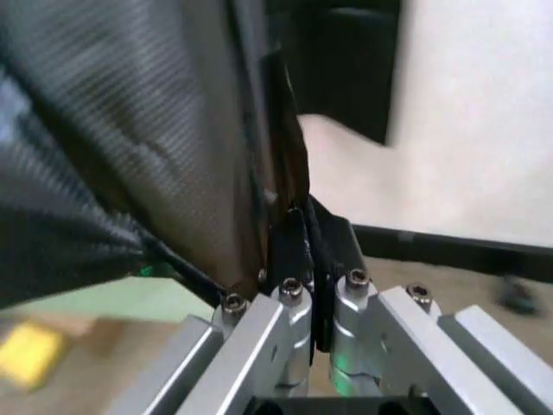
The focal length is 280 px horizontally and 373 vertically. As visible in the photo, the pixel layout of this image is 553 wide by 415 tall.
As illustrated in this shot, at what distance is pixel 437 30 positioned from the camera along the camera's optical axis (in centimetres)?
32.0

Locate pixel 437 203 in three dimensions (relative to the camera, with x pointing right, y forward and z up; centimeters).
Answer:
(24.9, 42.4, 0.8)

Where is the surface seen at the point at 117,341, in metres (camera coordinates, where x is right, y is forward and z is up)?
(-0.292, 0.517, -0.182)

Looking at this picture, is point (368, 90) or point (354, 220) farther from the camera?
point (354, 220)

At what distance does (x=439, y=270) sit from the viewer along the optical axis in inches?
18.63

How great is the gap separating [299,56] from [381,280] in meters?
0.305

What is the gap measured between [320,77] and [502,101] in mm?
220

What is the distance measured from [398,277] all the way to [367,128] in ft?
0.750

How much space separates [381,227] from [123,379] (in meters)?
0.480

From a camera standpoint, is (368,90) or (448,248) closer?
(368,90)

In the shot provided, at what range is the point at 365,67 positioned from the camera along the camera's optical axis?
32.0 centimetres

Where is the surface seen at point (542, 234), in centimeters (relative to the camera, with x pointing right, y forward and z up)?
(38.4, 39.7, -2.6)

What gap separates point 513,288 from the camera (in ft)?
1.417

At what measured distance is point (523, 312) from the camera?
0.413 m

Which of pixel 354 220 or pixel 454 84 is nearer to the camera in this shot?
pixel 454 84

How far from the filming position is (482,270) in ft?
1.487

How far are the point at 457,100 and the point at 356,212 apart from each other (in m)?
0.192

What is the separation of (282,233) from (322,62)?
288 mm

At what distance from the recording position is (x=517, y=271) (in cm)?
43.7

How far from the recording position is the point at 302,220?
118mm

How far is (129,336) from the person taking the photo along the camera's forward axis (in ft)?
1.709
